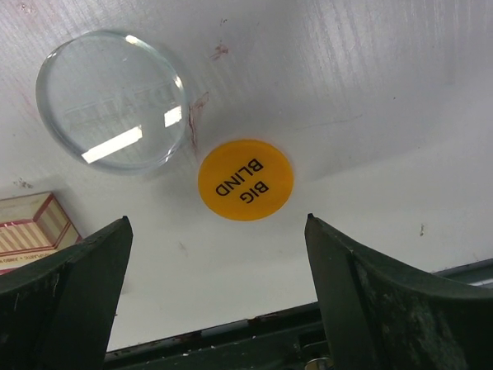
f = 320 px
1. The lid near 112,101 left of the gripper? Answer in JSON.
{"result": true}
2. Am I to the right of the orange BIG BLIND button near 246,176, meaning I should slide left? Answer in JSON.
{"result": false}
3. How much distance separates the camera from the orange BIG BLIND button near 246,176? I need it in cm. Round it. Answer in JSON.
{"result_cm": 16}
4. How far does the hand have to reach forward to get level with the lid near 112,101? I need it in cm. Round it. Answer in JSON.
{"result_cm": 4}
